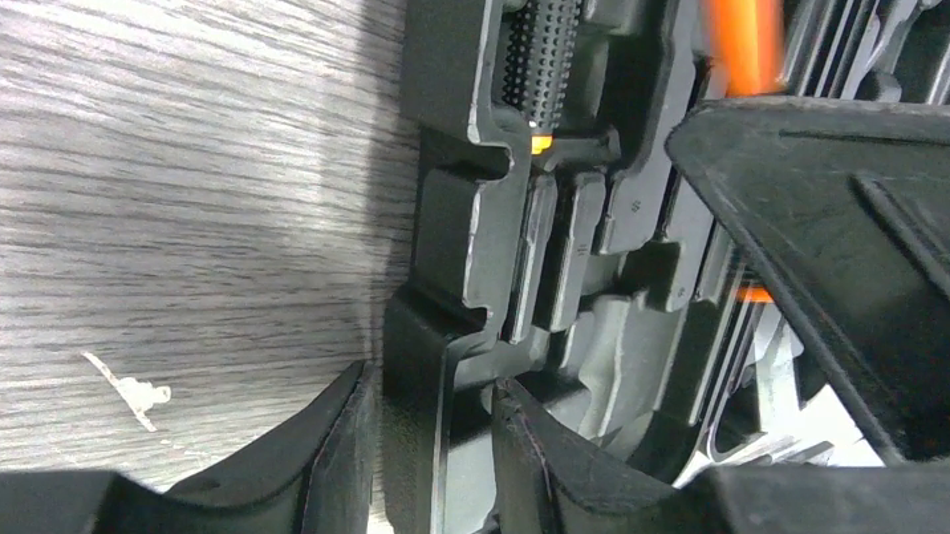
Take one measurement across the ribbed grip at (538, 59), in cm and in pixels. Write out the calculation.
Physical size ≈ 1.3 cm
Endpoints: (508, 55), (570, 65)
Apparent size = √((570 − 508)² + (65 − 55)²) = 63 px
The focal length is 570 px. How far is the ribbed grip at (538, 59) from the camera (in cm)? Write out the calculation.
Depth = focal length × physical size ÷ apparent size = 570 × 1.3 ÷ 63 = 11.8 cm
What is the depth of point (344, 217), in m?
0.131
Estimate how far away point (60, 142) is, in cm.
9.2
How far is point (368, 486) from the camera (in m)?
0.123
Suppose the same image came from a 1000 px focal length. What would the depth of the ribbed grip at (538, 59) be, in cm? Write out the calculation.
Depth = focal length × physical size ÷ apparent size = 1000 × 1.3 ÷ 63 = 20.6 cm
